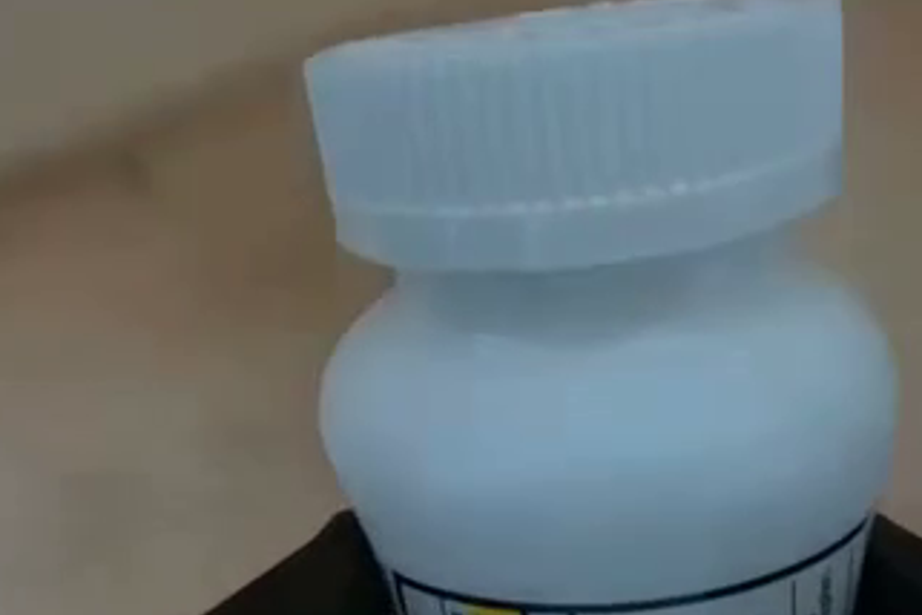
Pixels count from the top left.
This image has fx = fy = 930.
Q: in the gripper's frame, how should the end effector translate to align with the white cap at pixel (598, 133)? Left: 0.5 cm; up: 5.0 cm.
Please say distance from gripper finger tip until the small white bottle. 4.0 cm.
